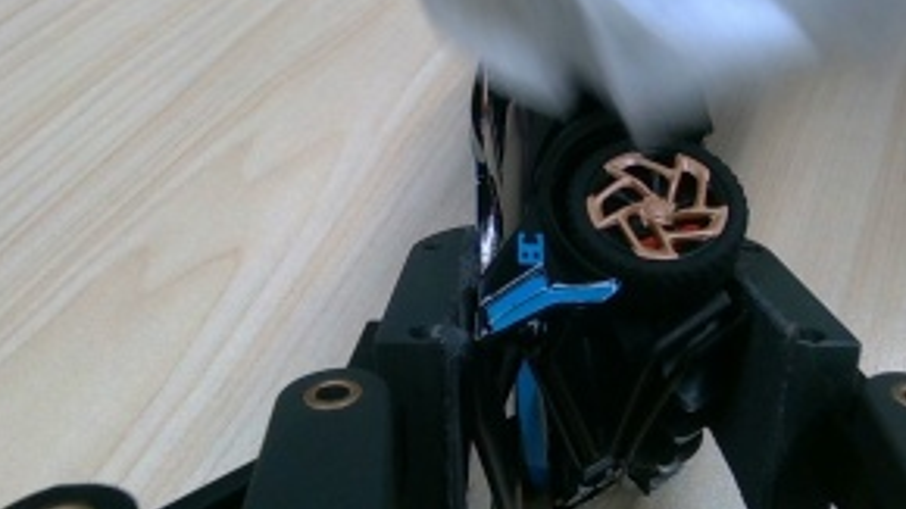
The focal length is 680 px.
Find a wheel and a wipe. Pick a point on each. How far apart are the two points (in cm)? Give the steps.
Wheel: at (654, 213), depth ≈ 8.0 cm
Wipe: at (679, 39), depth ≈ 7.1 cm
Difference across the image ≈ 1.8 cm
Depth difference = 8.0 - 7.1 = 0.9 cm
Straight-line distance = √(difference across the image² + depth difference²) = √(1.8² + 0.9²) = 2.0 cm
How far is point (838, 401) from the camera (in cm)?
7.0
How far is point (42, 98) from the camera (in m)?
0.197
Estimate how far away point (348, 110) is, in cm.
18.8
